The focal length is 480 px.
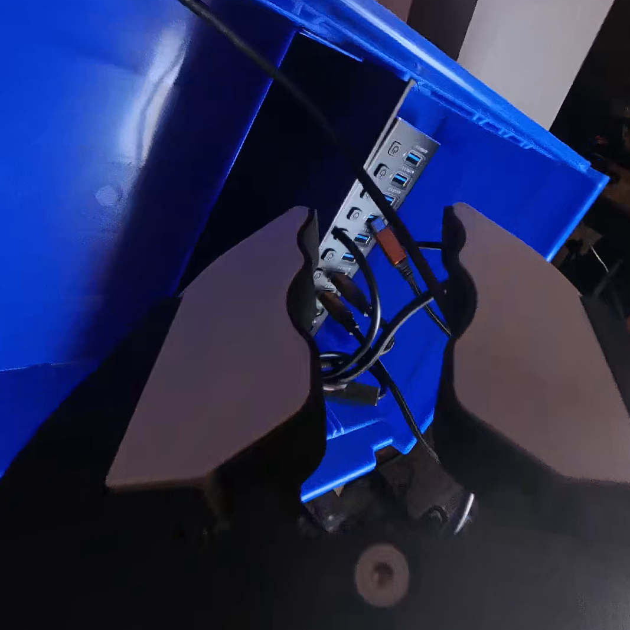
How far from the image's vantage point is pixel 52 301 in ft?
0.749

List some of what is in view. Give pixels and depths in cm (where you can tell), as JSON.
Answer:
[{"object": "usb hub", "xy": [371, 221]}, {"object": "blue bin", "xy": [0, 166], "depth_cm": 17.8}]

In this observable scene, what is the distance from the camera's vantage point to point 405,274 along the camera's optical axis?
27.3 cm

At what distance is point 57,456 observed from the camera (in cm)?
7.5

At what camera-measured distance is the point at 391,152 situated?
9.32 inches

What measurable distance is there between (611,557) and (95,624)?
55 millimetres

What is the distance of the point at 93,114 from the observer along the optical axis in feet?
0.589

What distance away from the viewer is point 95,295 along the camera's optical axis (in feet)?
0.782

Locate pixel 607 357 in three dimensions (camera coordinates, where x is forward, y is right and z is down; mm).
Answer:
(76, 50, 7)

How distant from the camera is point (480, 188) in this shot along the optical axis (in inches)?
10.37

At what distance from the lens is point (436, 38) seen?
9.27 inches

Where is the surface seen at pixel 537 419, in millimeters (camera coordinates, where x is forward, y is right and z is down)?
(69, 33, 15)
